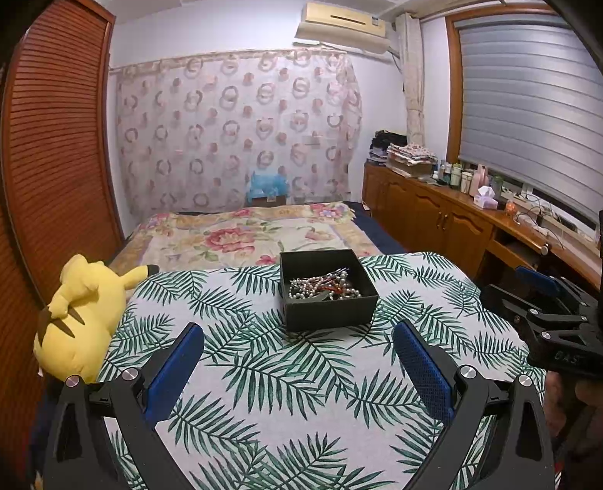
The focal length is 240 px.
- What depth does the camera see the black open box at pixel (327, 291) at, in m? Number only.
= 0.350
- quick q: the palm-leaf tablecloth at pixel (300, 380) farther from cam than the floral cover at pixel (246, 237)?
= nope
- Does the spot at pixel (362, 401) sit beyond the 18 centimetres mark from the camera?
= yep
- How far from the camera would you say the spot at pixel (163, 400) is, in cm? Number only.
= 6.0
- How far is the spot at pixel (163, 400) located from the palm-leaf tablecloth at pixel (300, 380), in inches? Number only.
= 8.8
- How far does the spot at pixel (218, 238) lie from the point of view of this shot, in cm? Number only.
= 119.7
